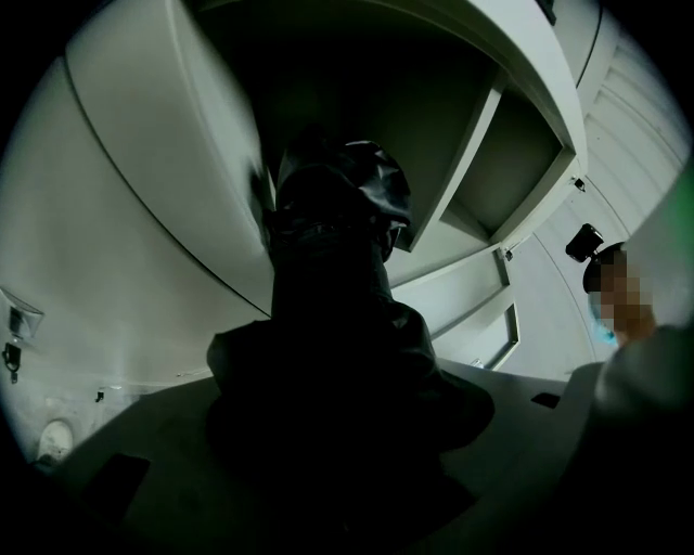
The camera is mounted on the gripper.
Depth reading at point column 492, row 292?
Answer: 27.3 centimeters
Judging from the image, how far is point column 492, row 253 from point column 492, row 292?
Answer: 9.0 centimeters
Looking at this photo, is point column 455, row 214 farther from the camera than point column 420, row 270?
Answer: yes
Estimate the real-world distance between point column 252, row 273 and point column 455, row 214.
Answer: 42.8 centimeters
